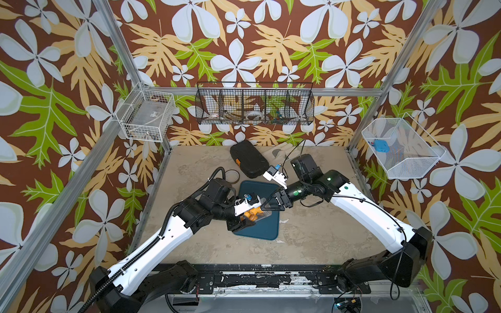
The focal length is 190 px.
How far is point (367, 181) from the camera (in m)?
1.117
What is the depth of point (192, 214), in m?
0.495
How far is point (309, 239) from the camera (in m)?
0.875
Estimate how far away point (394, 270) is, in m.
0.439
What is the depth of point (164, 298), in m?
0.712
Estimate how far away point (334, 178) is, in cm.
52.9
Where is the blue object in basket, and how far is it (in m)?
(379, 145), 0.877 m
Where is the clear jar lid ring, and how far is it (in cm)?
(232, 175), 109.2 cm
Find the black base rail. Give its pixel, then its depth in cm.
(206, 279), 76.5 cm
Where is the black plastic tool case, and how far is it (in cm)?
(246, 156), 110.3 cm
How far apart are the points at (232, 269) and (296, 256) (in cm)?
27.7
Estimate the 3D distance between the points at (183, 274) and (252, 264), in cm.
30.1
